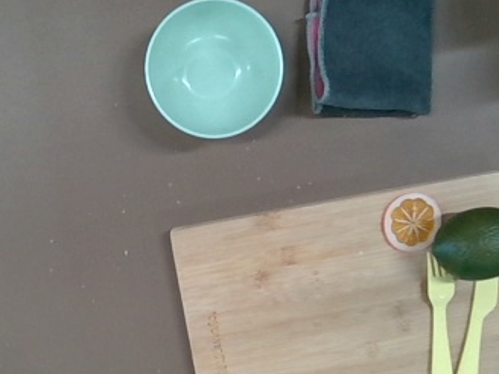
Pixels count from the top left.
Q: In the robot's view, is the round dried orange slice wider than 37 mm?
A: yes
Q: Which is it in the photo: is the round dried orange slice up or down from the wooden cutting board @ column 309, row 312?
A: up
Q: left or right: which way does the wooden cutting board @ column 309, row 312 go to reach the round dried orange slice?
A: right
